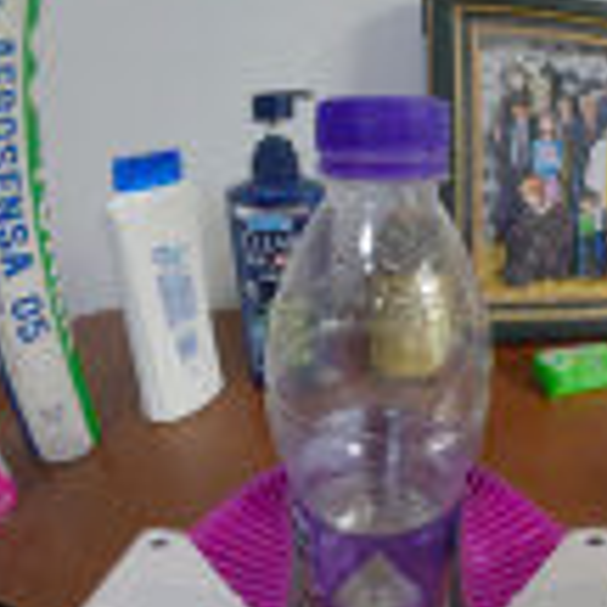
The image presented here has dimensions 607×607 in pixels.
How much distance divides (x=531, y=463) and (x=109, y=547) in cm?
28.4

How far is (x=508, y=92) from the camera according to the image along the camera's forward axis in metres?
0.397

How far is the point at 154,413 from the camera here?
1.239ft

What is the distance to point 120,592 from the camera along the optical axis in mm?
77

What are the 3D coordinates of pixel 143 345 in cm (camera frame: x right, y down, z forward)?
(-11.9, 3.2, 35.0)

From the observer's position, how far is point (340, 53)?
45.2 centimetres

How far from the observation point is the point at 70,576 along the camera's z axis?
23.5cm

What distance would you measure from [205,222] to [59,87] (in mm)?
256

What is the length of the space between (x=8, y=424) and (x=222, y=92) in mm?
391

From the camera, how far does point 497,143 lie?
1.337 feet

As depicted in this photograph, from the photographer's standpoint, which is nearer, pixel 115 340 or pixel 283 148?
pixel 283 148

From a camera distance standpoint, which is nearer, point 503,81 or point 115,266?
point 115,266

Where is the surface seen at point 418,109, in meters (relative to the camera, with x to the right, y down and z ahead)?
(0.020, -0.035, 0.083)

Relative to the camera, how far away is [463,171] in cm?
40.9

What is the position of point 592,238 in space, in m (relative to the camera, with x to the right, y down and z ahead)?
(0.277, -0.060, 0.413)

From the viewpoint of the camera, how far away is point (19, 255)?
0.269 m

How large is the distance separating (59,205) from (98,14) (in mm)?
235

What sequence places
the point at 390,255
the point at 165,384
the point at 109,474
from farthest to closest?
the point at 165,384 → the point at 109,474 → the point at 390,255

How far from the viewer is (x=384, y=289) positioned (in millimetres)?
88

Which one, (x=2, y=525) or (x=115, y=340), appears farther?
(x=115, y=340)

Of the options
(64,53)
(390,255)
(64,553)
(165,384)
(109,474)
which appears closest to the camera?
(390,255)

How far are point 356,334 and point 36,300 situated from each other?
0.267 metres

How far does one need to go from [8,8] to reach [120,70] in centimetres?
28.3
